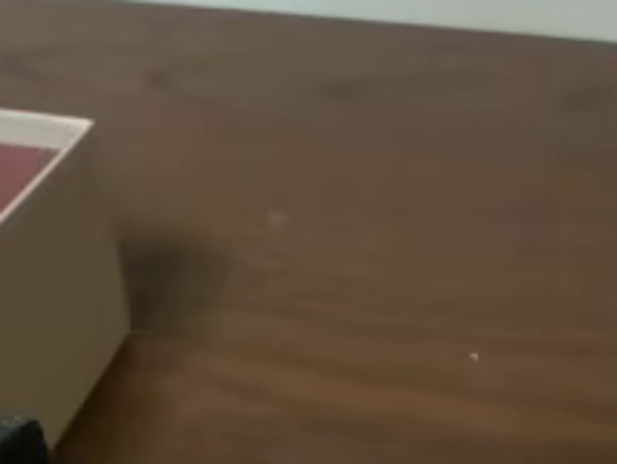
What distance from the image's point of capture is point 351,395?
34.3 cm

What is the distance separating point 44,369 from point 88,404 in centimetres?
3.6

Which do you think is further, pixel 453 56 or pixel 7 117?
pixel 453 56

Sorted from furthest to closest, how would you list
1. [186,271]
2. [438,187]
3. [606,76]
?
[606,76] > [438,187] > [186,271]

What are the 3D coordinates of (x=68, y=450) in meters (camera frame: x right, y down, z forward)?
(-0.076, 0.070, 0.334)

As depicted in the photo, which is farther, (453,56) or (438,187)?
(453,56)

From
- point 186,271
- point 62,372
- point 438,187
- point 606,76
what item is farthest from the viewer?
point 606,76

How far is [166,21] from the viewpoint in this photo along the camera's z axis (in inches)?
24.60

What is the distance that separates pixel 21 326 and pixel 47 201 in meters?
0.04

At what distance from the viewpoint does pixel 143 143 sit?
0.50m

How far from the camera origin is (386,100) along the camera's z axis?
0.53 meters

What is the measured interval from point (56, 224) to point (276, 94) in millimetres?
248

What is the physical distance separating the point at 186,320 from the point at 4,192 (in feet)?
0.27

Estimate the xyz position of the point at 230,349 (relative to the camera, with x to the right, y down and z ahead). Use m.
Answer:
(-0.027, 0.043, 0.369)

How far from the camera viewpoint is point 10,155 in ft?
1.11

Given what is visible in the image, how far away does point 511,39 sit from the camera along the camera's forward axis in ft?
1.94

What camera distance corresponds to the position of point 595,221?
1.384 ft

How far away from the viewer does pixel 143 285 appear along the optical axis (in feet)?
1.32

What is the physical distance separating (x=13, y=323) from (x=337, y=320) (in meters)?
0.13

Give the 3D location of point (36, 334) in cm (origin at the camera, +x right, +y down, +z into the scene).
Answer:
(-8.0, 3.0, 31.0)

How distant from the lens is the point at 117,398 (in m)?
0.35

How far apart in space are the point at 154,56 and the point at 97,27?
62 millimetres
